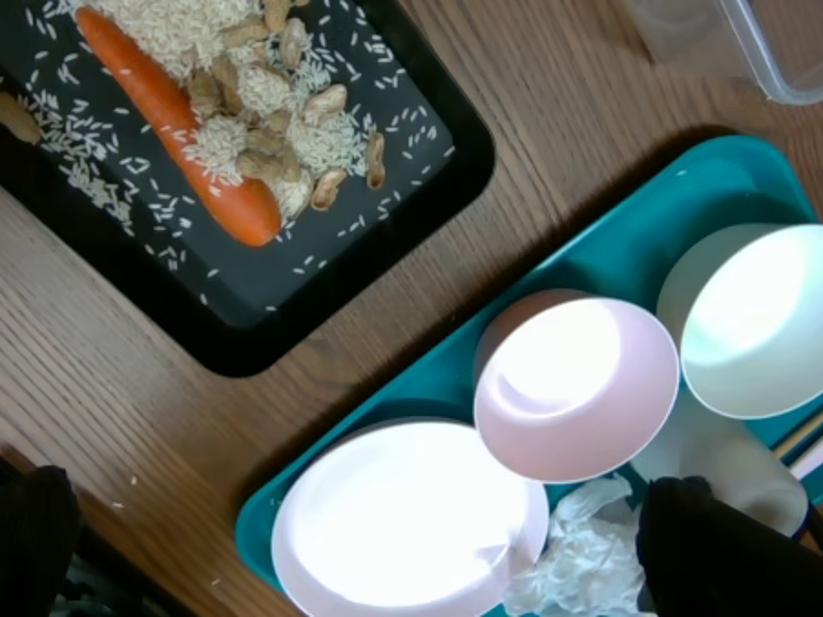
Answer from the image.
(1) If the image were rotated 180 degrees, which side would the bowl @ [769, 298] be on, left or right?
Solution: Left
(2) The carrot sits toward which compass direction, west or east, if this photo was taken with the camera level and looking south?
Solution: East
